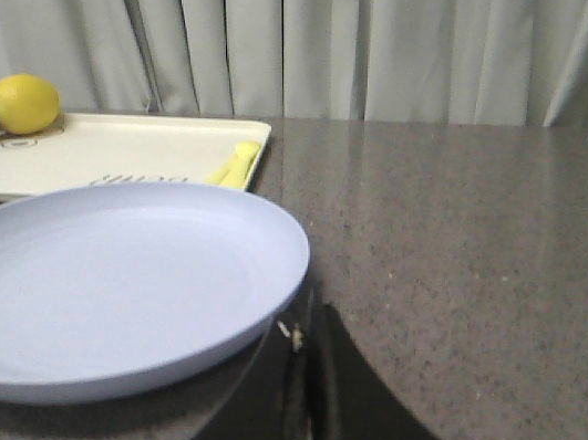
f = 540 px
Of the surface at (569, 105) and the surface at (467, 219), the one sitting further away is the surface at (569, 105).
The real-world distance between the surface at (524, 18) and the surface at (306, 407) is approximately 68.9 cm.
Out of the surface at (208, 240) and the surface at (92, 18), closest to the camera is the surface at (208, 240).
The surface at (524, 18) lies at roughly 65.9 cm from the camera.
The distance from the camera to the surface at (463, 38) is 69.0 cm.
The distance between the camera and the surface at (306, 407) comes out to 9.3 cm.
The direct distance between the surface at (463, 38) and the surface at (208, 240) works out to 47.8 cm.
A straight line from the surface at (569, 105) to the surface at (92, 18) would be 64.4 cm long.
